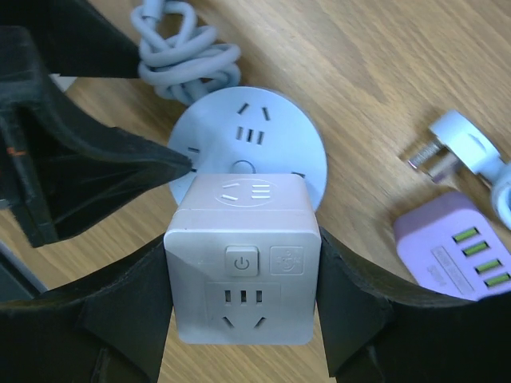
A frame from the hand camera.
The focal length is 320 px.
**If a pointer moved straight across the picture from left to right, would it pass the white plug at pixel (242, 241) before the purple power strip?
a: yes
b: no**
a

**Someone directly in front of the camera, looking back at it, wants to face the purple power strip. Should they turn left or right?
a: left
b: right**
a

**Adding atmospheric haze in post, where far objects fade toward gray, which of the purple power strip or the white plug would fade more toward gray?
a: the white plug
b: the purple power strip**
b

**If a depth map placed the purple power strip at the distance where the white plug really is, would the mapped distance for the purple power strip be too high or too low?
a: too high
b: too low**
b

